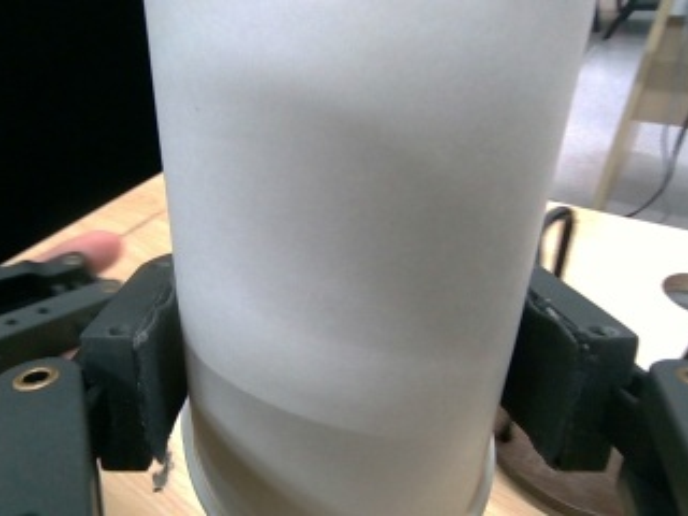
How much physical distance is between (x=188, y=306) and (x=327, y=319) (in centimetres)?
2.4

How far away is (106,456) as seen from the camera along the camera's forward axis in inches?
2.75

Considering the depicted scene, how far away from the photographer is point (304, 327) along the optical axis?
0.192 ft

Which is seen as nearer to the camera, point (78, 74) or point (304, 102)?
point (304, 102)

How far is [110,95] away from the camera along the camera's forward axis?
41.17 inches

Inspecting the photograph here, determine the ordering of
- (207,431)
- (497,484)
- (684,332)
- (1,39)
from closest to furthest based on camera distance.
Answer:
(207,431), (497,484), (684,332), (1,39)

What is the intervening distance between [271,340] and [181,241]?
0.063ft

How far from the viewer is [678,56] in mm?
1228

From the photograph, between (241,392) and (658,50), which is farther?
(658,50)

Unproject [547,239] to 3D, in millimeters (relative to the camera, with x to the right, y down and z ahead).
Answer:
(180, -16, 437)

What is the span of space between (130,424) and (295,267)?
39 millimetres

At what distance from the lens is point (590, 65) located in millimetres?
2725

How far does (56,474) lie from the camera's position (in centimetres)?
4.7

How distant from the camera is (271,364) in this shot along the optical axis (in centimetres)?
6.2

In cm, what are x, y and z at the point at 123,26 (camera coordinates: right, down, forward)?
(-51.7, -54.3, 104.2)

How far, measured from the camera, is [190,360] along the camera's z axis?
0.241 feet

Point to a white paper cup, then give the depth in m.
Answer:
(360, 216), 0.052 m

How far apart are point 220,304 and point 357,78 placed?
34mm
